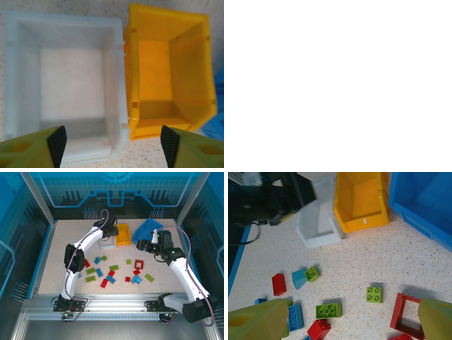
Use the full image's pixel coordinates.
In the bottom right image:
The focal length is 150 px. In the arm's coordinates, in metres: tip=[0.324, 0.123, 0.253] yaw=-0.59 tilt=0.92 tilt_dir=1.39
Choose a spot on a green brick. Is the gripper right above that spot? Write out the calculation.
Green brick: pixel (374, 294)
Spot straight below the gripper: (409, 305)
Error right in the picture ~ -0.064 m
Error up in the picture ~ 0.022 m
Picture right, in the arm's axes = (cos(yaw), sin(yaw)) = (cos(-0.59), sin(-0.59)) = (0.831, -0.556)
Picture up, in the arm's axes = (-sin(yaw), cos(yaw)) = (0.556, 0.831)
Move = error right * picture right + error up * picture up = -0.064 * (0.831, -0.556) + 0.022 * (0.556, 0.831) = (-0.041, 0.054) m
Target = tip + move = (0.324, 0.123) + (-0.041, 0.054) = (0.283, 0.177) m
Length of the move = sqrt((-0.041)**2 + 0.054**2) = 0.068 m
Lined up (within 0.02 m)? 0.068 >= 0.02, so no
